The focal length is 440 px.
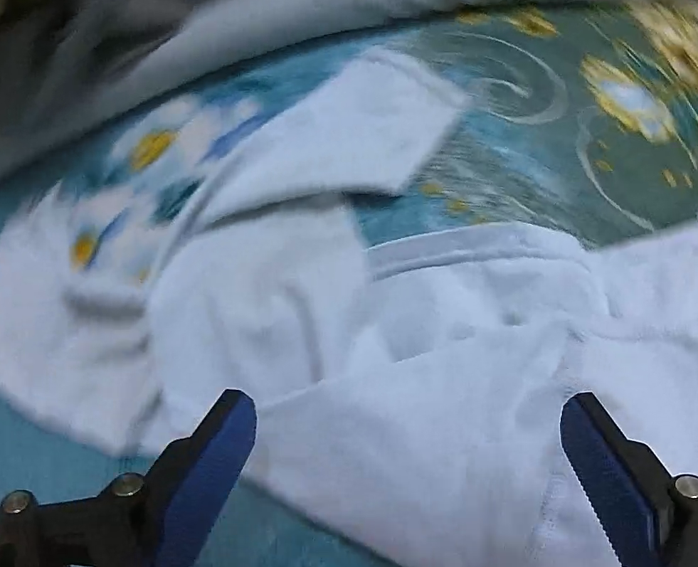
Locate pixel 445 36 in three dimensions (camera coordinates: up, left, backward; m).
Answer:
(0.182, -0.067, -0.280)

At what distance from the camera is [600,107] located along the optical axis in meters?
0.26

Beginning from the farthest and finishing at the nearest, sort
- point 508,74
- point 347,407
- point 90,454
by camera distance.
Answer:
point 508,74 → point 90,454 → point 347,407

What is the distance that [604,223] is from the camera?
22.7 cm

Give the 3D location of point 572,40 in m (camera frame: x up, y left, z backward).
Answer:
(0.204, -0.181, -0.288)

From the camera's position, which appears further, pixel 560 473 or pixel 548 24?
pixel 548 24

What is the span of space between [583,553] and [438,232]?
15.9cm

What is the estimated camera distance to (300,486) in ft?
0.55

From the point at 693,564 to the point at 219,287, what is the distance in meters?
0.21

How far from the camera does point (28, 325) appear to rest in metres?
0.21

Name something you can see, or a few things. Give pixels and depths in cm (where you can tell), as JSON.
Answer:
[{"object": "pale blue shirt", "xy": [434, 342]}, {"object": "teal flowered bedspread", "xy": [647, 143], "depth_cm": 25.2}]

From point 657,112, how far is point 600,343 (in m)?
0.24

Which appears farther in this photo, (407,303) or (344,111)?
(344,111)

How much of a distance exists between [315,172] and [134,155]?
4.82 inches

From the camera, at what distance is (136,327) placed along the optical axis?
0.678 feet

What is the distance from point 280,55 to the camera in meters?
0.27

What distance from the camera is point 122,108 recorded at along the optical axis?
246mm

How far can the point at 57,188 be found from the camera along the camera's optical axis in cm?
24.0
